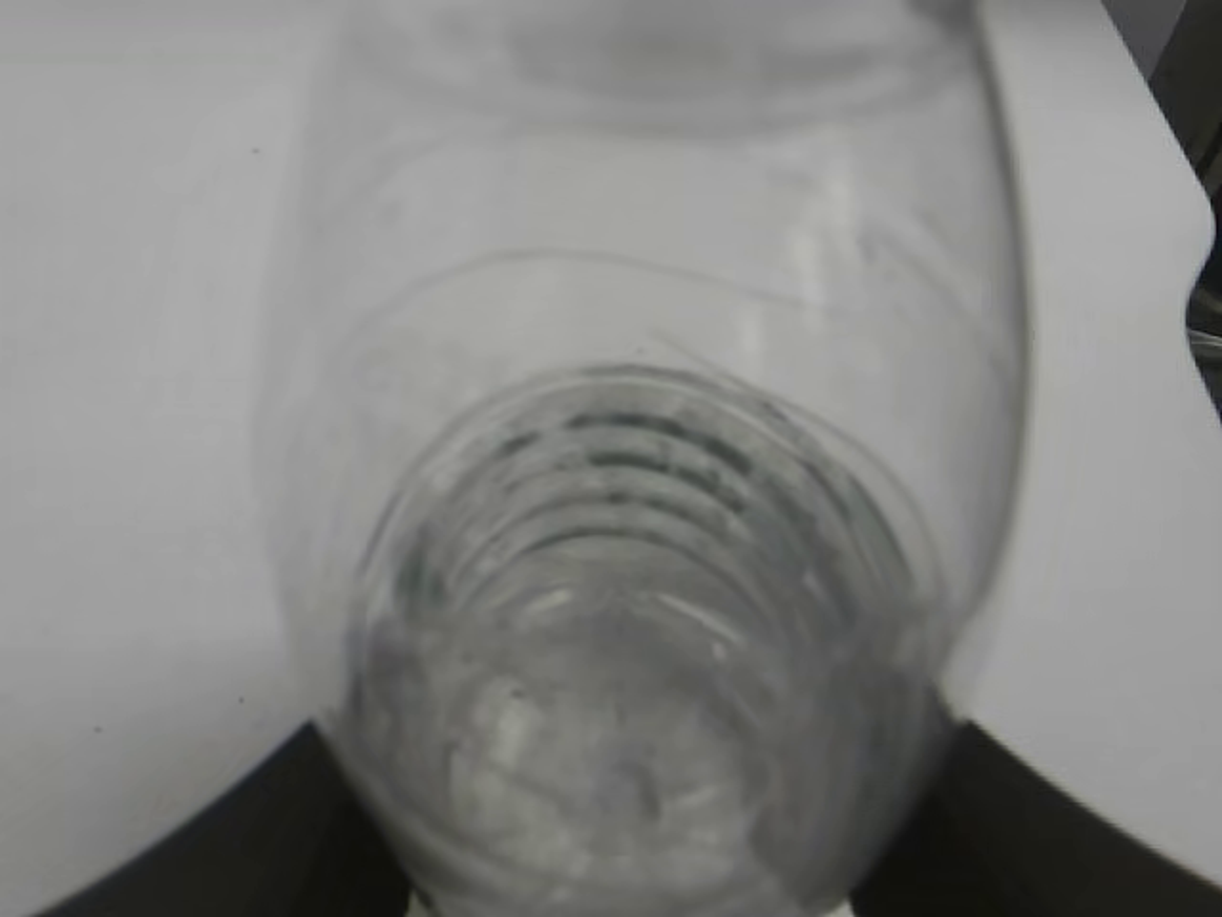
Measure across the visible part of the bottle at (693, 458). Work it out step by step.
True size ≈ 15.8 cm
Endpoints: (258, 458), (1014, 458)
Apparent size = 1014 - 258 = 756 px
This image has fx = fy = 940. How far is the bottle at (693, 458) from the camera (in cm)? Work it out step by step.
Depth = focal length × true size / apparent size = 940 × 15.8 / 756 = 19.6 cm
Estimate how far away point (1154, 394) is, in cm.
20.3
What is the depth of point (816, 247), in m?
0.250
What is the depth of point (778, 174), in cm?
27.2
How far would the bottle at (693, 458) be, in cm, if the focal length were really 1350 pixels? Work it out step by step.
Depth = focal length × true size / apparent size = 1350 × 15.8 / 756 = 28.2 cm
